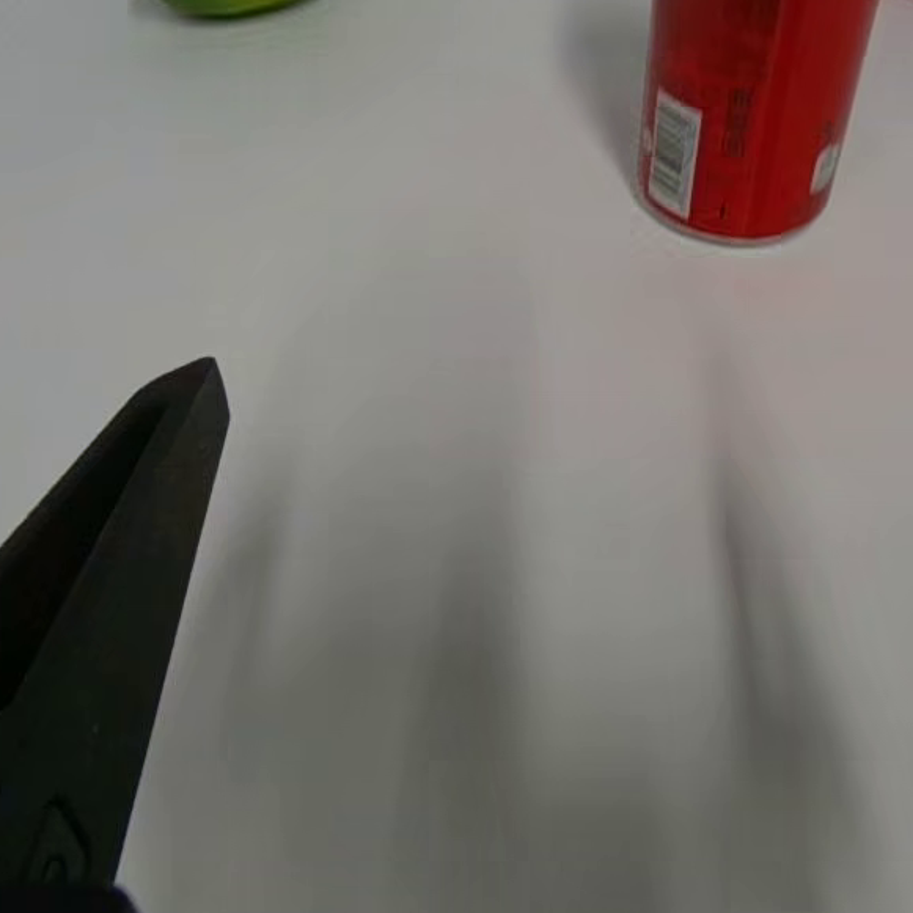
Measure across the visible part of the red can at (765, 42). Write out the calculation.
Physical span: about 5.3 cm
Endpoints: (652, 32), (863, 51)
Span in pixels = sqrt((863 - 652)^2 + (51 - 32)^2) = 212 px
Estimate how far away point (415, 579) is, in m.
0.216
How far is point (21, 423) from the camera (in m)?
0.246
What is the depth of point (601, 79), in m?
0.357
